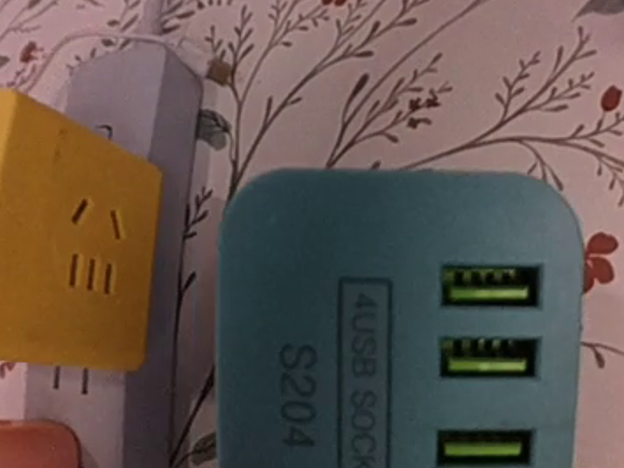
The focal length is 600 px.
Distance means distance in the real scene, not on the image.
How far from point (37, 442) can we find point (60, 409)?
0.064 feet

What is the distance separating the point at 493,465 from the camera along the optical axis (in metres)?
0.074

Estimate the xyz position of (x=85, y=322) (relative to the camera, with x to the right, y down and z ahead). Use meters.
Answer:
(-0.056, 0.022, 0.140)

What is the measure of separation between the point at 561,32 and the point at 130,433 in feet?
0.572

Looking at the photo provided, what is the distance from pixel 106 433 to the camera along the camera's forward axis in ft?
0.529

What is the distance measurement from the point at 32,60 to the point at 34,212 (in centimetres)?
16.8

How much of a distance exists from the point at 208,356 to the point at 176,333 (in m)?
0.014

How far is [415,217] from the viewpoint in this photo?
77 mm

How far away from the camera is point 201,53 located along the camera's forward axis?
0.675 ft

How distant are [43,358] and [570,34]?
169 millimetres

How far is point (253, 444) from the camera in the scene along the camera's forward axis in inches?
3.10

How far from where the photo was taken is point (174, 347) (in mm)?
189

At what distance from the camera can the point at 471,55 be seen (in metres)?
0.173

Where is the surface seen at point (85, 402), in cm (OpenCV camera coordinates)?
(-6.8, 5.0, 16.6)

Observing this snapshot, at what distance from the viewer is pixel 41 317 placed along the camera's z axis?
12.6cm

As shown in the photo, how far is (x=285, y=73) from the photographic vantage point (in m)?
0.198

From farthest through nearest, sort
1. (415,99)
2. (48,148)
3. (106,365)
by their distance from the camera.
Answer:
(415,99)
(106,365)
(48,148)

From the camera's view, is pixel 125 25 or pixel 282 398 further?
pixel 125 25

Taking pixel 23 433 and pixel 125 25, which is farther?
pixel 125 25

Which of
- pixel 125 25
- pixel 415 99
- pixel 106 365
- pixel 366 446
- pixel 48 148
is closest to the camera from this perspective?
pixel 366 446

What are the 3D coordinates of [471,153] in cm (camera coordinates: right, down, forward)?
(4.6, -2.3, 16.6)

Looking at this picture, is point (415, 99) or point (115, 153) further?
point (415, 99)

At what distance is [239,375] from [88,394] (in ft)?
0.353
